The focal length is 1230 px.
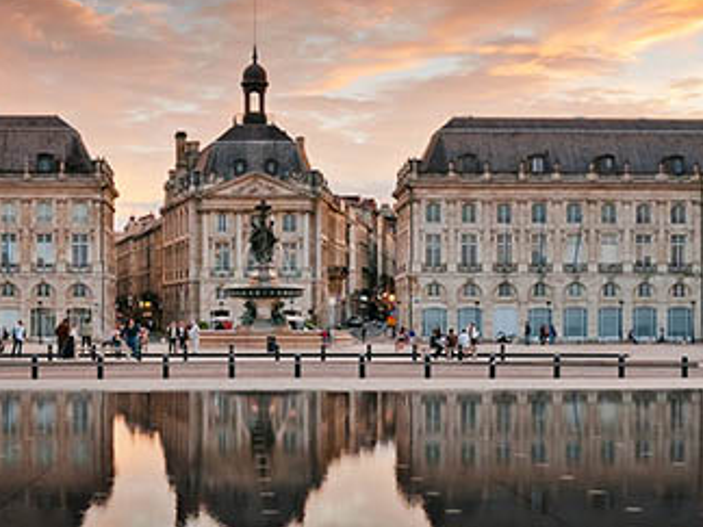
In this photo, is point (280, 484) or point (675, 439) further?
point (675, 439)

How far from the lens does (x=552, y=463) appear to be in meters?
22.3

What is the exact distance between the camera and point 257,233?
2691 inches

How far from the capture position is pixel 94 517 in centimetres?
1637

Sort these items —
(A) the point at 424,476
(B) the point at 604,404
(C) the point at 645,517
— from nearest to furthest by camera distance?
(C) the point at 645,517
(A) the point at 424,476
(B) the point at 604,404

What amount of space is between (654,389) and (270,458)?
21782mm

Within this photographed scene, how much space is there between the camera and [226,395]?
36.6 meters

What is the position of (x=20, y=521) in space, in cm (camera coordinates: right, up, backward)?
(-436, -341, -1606)

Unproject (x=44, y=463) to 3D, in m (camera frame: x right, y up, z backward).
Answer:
(-5.42, -3.53, -21.50)

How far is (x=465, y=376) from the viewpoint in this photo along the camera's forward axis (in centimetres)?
4625

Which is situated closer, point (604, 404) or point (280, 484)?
point (280, 484)

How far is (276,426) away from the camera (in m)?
28.0

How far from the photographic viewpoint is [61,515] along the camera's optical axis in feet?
54.2

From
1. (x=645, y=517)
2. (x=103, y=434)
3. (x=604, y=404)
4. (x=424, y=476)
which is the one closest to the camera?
(x=645, y=517)

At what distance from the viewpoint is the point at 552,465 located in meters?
22.1

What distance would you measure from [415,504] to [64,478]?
5.86m

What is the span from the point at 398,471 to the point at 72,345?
117ft

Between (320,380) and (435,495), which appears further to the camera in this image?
(320,380)

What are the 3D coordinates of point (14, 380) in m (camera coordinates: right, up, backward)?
(-11.72, -4.09, -42.15)

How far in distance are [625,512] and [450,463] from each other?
515 centimetres

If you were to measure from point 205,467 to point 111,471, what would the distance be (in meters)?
1.61

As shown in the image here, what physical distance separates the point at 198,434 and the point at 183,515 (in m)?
9.32

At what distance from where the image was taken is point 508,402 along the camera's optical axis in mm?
35622
